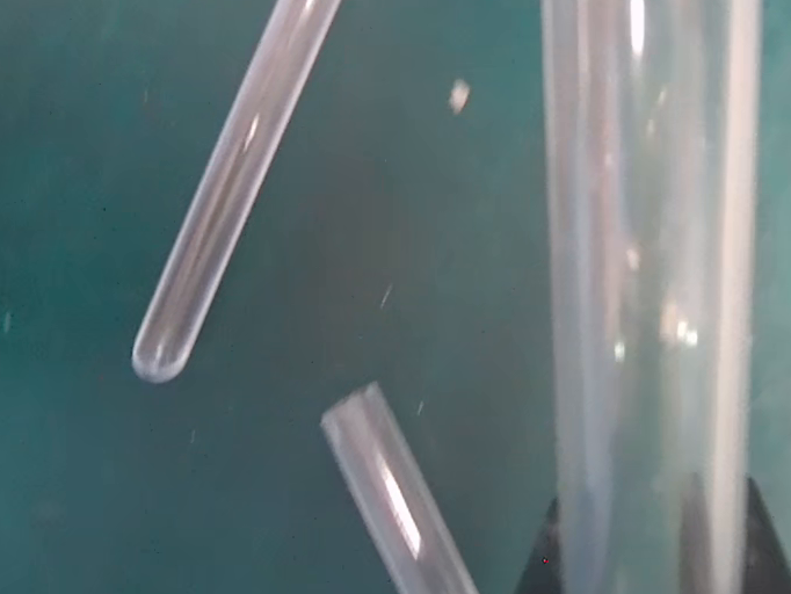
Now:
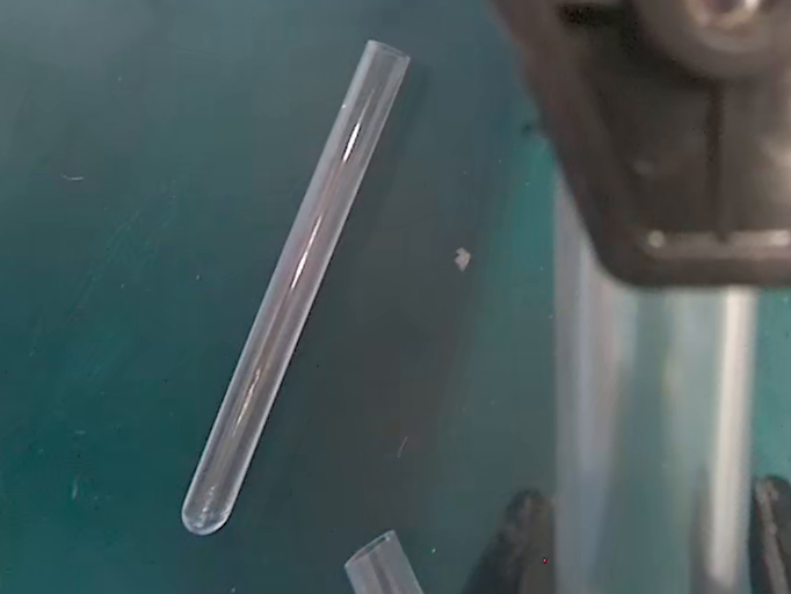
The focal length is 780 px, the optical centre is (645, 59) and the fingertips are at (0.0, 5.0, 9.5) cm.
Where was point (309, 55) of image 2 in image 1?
out of view
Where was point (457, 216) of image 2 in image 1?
[452, 48]
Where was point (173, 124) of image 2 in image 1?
out of view
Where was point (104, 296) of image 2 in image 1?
[34, 111]
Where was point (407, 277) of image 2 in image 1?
[394, 112]
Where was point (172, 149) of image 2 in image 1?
out of view
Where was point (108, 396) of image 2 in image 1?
[41, 221]
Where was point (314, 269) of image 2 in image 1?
[285, 96]
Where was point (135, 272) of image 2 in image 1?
[69, 85]
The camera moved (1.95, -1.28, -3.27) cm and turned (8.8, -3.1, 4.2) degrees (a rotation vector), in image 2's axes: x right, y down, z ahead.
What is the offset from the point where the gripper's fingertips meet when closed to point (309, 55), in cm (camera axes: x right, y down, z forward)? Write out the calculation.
Match in image 1: out of view, so can't triangulate
Depth: about 27.5 cm
Right of the camera = (x - centre x) * depth / focal length = (309 - 645) * 27.5 / 780 = -11.8 cm
Down from the camera = (y - centre y) * depth / focal length = (55 - 59) * 27.5 / 780 = -0.1 cm
Offset = (right, down, depth) - fingertips = (-11.8, -0.1, 27.5) - (0.0, 5.0, 9.5) = (-11.8, -5.1, 18.0) cm
Between the fingers? no
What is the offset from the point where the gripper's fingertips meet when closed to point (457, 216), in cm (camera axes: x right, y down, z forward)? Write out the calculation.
Match in image 1: (452, 48)
Lens distortion: small
Without the rotation = (452, 48) rotated by (-8.8, 3.1, -4.2) degrees = (499, 181)
Shift in x = 499 - 457 = 42 px
Pixels from centre = 499 - 645 = -146 px
Depth = (focal length * move right - pixels from centre * move ahead) / shift = (780 * 1.95 - (-146) * (-3.27)) / 42 = (1521 - 477.42) / 42 = 1043.58 / 42 = 24.8 cm
Right of the camera: about -6.0 cm
Down from the camera: about 4.6 cm
Offset = (right, down, depth) - fingertips = (-6.0, 4.6, 24.8) - (0.0, 5.0, 9.5) = (-6.0, -0.4, 15.3) cm
Between the fingers? no
